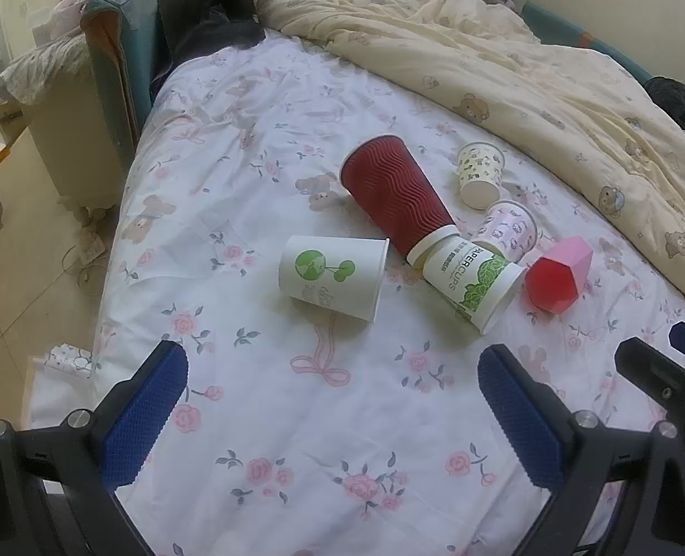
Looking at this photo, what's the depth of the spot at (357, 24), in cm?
61.0
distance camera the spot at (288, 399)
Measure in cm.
24.6
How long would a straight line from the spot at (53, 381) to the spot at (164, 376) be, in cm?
64.9
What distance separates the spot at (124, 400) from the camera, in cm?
7.2
